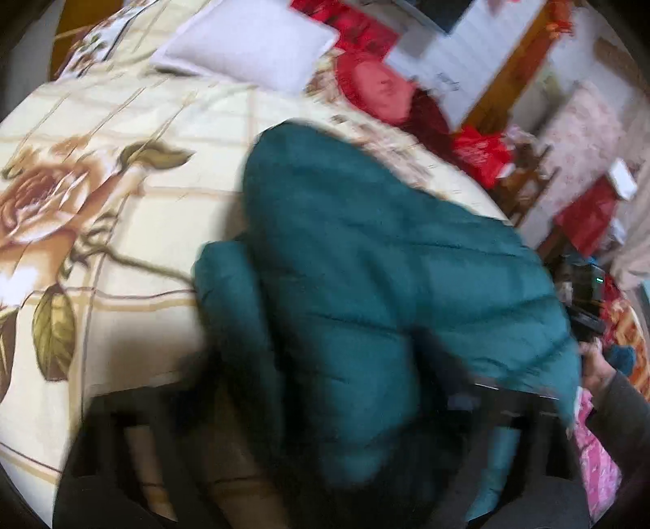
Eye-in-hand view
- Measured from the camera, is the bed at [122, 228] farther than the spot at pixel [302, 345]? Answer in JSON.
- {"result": true}
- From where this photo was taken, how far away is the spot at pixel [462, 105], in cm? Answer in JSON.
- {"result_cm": 104.1}
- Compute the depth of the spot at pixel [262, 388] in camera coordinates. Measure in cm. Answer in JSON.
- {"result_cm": 8.6}
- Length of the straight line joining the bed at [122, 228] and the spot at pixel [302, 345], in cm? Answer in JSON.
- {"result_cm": 14.1}
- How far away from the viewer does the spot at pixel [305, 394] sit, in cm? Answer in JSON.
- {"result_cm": 7.9}
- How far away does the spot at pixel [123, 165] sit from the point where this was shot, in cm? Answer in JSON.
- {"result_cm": 15.7}
